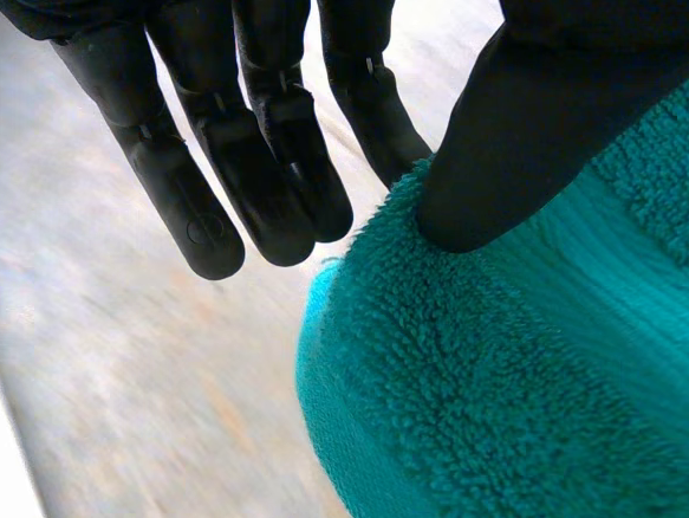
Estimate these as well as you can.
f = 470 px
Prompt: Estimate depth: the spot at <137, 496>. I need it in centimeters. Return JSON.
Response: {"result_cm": 49.2}

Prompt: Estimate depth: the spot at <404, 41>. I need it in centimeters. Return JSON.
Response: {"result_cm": 73.7}

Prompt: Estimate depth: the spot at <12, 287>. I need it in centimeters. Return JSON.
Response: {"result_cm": 64.6}

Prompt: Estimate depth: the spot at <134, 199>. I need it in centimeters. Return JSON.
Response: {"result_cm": 68.0}

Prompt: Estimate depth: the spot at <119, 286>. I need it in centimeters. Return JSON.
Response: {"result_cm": 61.6}

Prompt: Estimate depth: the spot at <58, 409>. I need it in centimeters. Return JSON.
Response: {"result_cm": 55.2}

